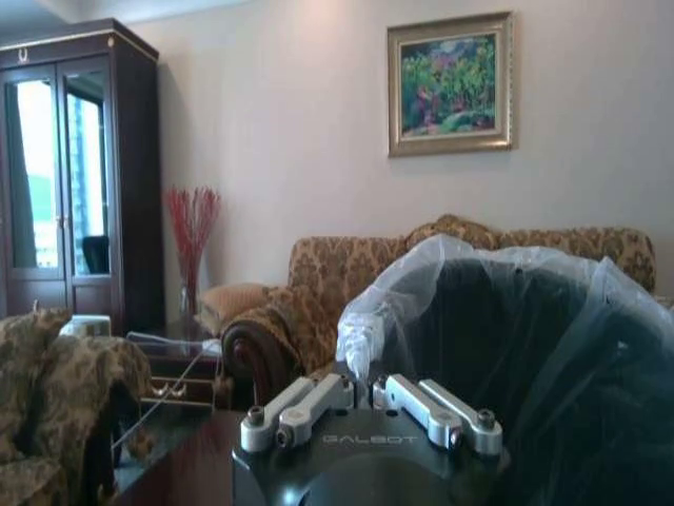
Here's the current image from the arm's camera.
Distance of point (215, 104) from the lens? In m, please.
roughly 2.643 meters
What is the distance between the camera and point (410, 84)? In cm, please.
roughly 232.6 centimeters
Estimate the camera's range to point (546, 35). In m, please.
roughly 2.177 meters
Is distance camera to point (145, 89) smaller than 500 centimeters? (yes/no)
yes
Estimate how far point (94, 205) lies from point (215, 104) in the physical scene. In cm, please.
roughly 100.7 centimeters
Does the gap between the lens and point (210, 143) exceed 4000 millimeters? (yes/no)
no
